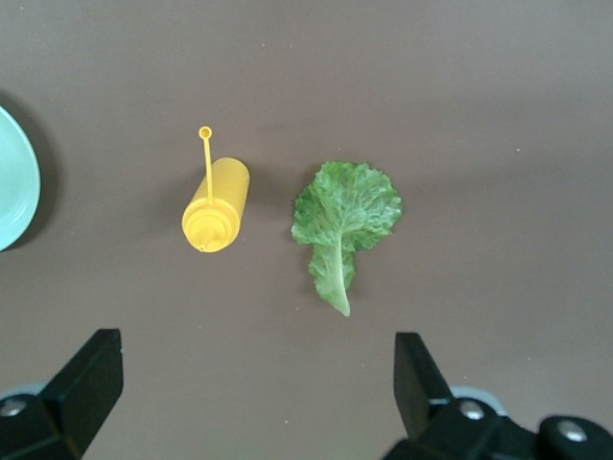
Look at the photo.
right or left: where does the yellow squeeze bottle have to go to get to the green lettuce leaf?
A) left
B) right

B) right

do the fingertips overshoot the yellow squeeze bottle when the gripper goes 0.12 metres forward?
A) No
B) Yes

A) No

